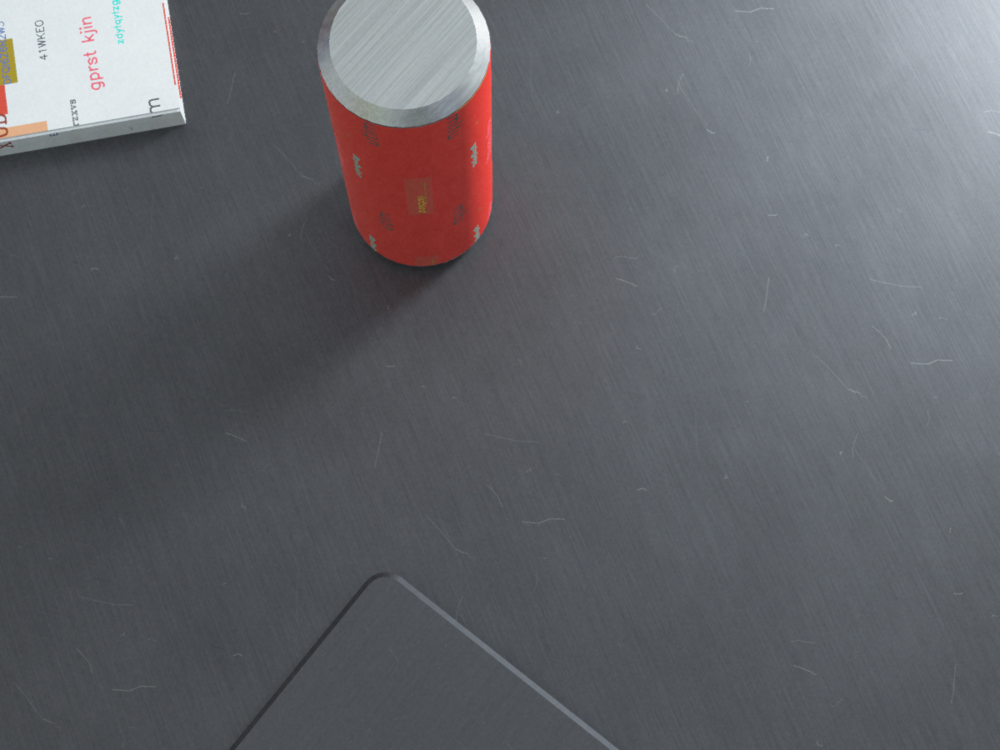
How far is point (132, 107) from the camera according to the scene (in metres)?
0.650

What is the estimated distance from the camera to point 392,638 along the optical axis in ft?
1.957

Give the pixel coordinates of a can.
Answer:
[412, 122]

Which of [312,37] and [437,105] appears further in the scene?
[312,37]

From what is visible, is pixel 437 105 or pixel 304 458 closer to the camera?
pixel 437 105

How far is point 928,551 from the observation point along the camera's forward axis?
617 mm

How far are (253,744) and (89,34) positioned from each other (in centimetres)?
27.5

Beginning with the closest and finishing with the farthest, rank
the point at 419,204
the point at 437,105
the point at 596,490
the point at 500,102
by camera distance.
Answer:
the point at 437,105
the point at 419,204
the point at 596,490
the point at 500,102

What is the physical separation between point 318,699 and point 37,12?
11.17 inches

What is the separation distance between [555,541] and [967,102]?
0.235 meters

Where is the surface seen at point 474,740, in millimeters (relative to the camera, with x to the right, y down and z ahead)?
(-9, 124, 587)

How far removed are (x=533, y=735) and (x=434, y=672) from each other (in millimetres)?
40

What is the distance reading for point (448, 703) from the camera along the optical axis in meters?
0.591

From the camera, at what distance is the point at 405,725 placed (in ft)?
1.931

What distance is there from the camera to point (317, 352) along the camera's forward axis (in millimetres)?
637

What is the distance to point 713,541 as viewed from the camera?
0.618 meters

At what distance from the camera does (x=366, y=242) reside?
0.645 m

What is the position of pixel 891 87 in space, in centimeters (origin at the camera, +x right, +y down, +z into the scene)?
(15.1, -11.1, 66.7)
